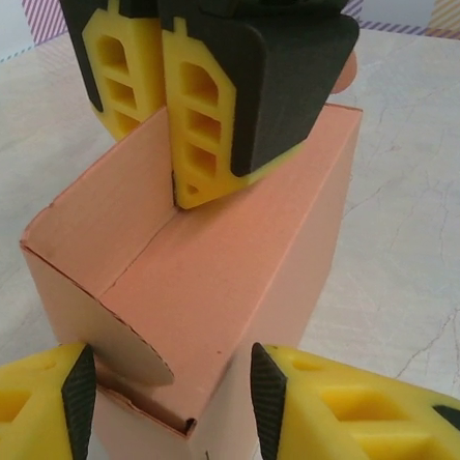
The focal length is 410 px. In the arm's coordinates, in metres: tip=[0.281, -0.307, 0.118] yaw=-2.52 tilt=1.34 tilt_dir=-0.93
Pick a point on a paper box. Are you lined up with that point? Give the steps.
Paper box: at (171, 289)
Where the gripper would land if lowered vertically: (174, 366)
Offset right in the image ~ 0.000 m
Offset up in the image ~ 0.021 m
Image right, in the arm's axes = (cos(yaw), sin(yaw)) = (cos(-2.52), sin(-2.52)) = (-0.813, -0.582)
Image up, in the arm's axes = (-sin(yaw), cos(yaw)) = (0.582, -0.813)
Move = offset right * image right + offset up * image up = 0.000 * (-0.813, -0.582) + 0.021 * (0.582, -0.813) = (0.012, -0.017) m
Target = tip + move = (0.281, -0.307) + (0.012, -0.017) = (0.293, -0.324) m
Distance to move = sqrt(0.012**2 + (-0.017)**2) = 0.021 m
Lined up (within 0.02 m)? 0.021 >= 0.02, so no
